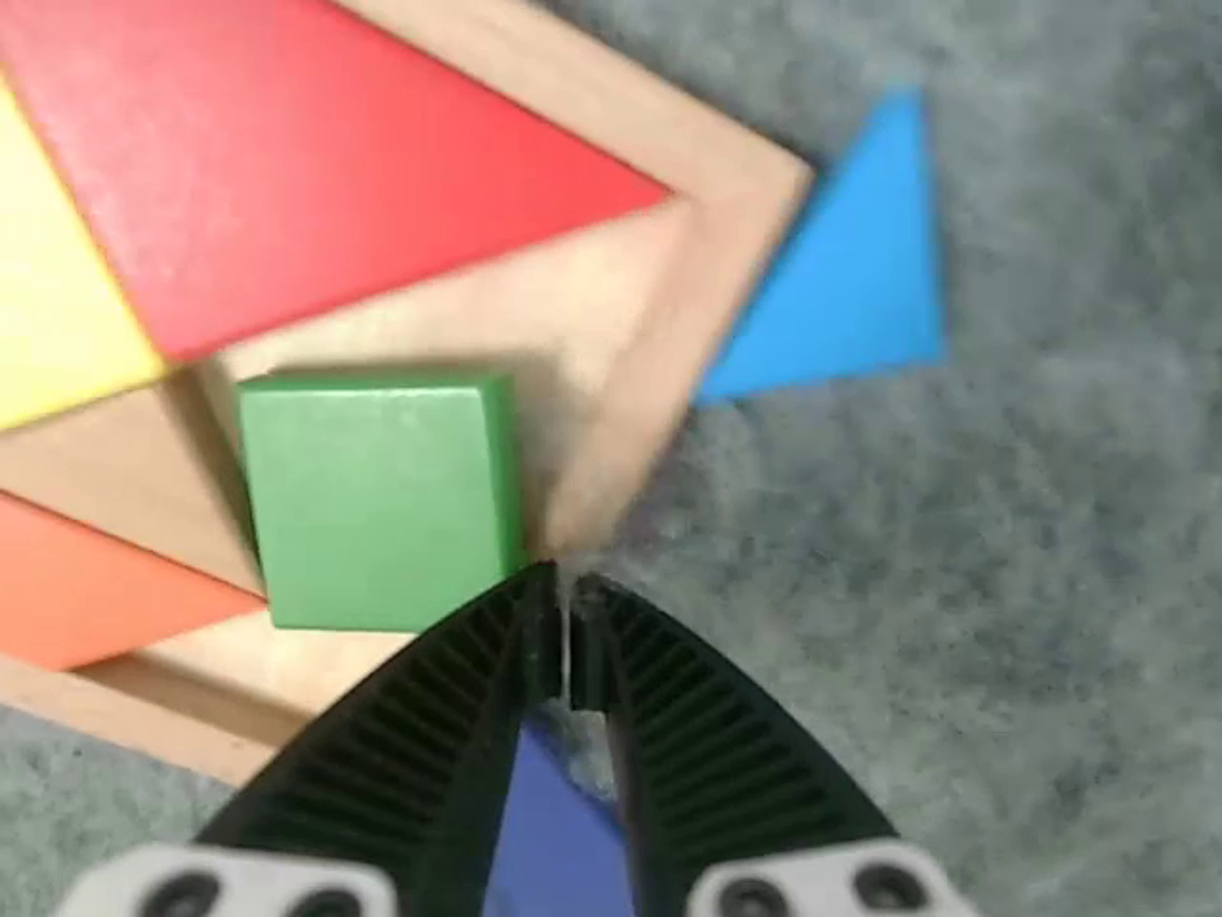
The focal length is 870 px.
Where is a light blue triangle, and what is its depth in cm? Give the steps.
Pixel: (850, 268)
Edge pixels: (791, 237), (944, 329)
Apparent span = sqrt((944 - 791)^2 + (329 - 237)^2) = 179 px
Physical span: about 2.4 cm
Depth = focal length * physical span / apparent span = 870 * 2.4 / 179 = 11.7 cm
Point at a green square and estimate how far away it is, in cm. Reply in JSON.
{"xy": [384, 501], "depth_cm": 11.7}
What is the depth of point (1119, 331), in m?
0.126
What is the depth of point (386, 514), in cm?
11.7
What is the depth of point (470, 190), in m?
0.106
